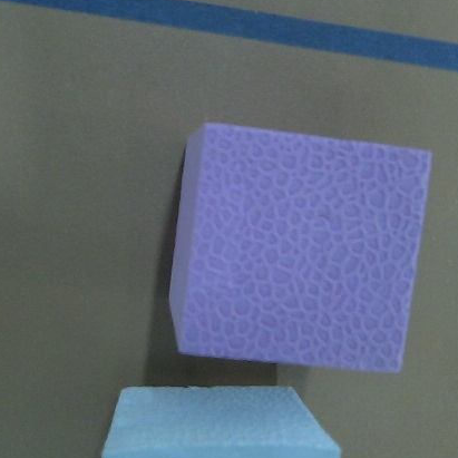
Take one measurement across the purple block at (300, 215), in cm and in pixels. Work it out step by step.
True size ≈ 5.9 cm
Opposite edges: (282, 362), (311, 136)
Size in the image = √((311 - 282)² + (362 - 136)²) = 228 px
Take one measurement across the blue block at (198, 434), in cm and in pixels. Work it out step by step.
True size ≈ 6.0 cm
Opposite edges: (108, 434), (328, 434)
Size in the image = 328 - 108 = 220 px
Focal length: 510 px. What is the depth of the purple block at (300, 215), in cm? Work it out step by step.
Depth = focal length × true size / size in the image = 510 × 5.9 / 228 = 13.2 cm
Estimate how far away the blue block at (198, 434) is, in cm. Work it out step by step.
Depth = focal length × true size / size in the image = 510 × 6.0 / 220 = 13.9 cm
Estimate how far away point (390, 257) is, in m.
0.135
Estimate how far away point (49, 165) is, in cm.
18.8
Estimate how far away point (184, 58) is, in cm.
18.7
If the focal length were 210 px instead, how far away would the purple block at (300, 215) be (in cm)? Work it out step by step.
Depth = focal length × true size / size in the image = 210 × 5.9 / 228 = 5.4 cm
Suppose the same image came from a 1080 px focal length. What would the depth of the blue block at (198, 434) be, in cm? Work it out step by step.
Depth = focal length × true size / size in the image = 1080 × 6.0 / 220 = 29.5 cm
